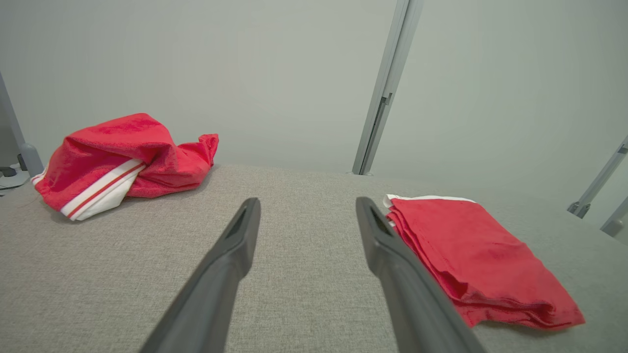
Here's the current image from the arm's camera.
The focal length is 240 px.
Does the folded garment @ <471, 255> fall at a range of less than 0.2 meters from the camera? no
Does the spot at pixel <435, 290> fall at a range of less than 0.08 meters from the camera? yes
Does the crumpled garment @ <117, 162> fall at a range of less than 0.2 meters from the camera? no
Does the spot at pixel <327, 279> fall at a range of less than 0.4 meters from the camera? yes
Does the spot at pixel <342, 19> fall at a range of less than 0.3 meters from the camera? no
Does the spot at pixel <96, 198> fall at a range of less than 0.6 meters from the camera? yes
